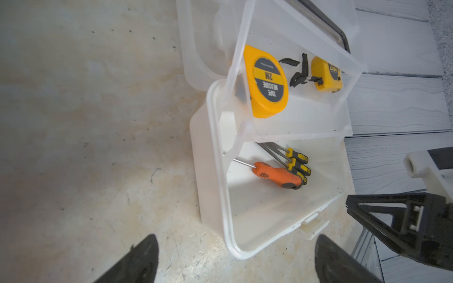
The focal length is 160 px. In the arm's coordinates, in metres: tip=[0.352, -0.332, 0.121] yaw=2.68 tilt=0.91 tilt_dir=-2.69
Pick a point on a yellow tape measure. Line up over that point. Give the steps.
Yellow tape measure: pixel (268, 84)
Where the gripper would land: (173, 213)
Gap right in the picture ≈ 0.042 m
Gap up in the picture ≈ 0.113 m
Picture right, in the arm's axes = (cos(yaw), sin(yaw)) = (cos(2.68), sin(2.68)) = (-0.895, 0.445)
Picture up, in the arm's axes = (-sin(yaw), cos(yaw)) = (-0.445, -0.895)
Move = gap right × picture right + gap up × picture up = 0.042 × (-0.895, 0.445) + 0.113 × (-0.445, -0.895) = (-0.088, -0.082) m
Goal = tip + move = (0.352, -0.332) + (-0.088, -0.082) = (0.264, -0.414) m
Distance to move = √((-0.088)² + (-0.082)²) = 0.120 m
Lined up before moving (within 0.02 m)? 0.120 ≥ 0.02, so no
